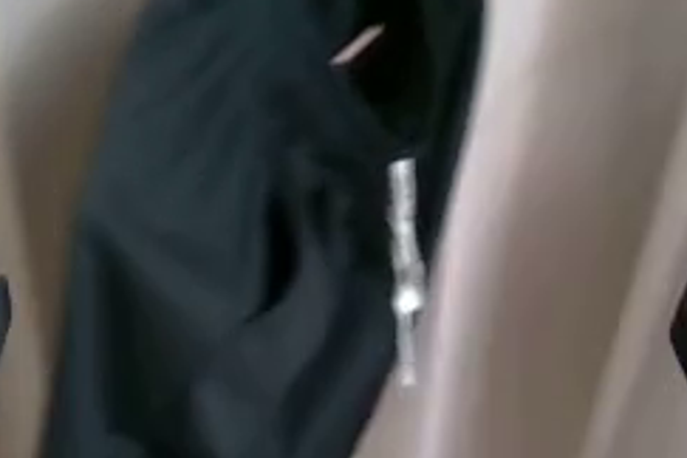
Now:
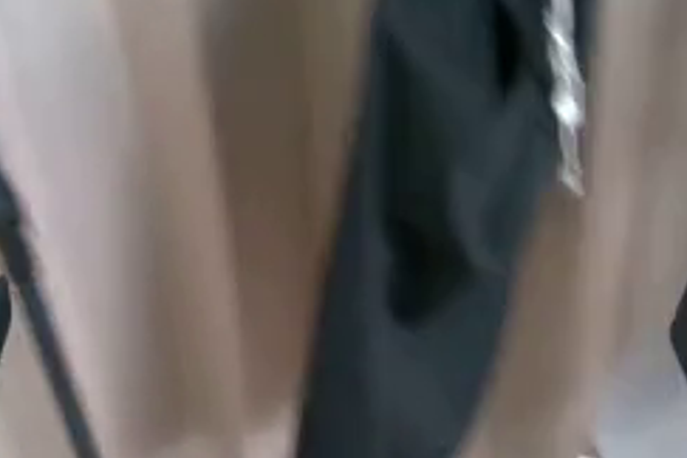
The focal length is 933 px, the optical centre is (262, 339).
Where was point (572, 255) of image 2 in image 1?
[415, 414]
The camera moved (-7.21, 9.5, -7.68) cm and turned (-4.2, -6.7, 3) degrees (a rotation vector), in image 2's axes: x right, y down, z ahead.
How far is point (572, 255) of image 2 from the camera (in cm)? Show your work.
Same point in image 1: (415, 414)
Lens distortion: small
Corrected for the turn = (415, 414) rotated by (4.2, 6.7, -3) degrees = (531, 335)
Shift in y = 335 − 255 = 80 px
Pixels from centre = 335 − 339 = -4 px
Depth = (focal length × move down − pixels from centre × move ahead) ÷ shift = (933 × 9.5 − (-4) × (-7.68)) ÷ 80 = (8863.5 − 30.72) ÷ 80 = 8832.78 ÷ 80 = 110.4 cm
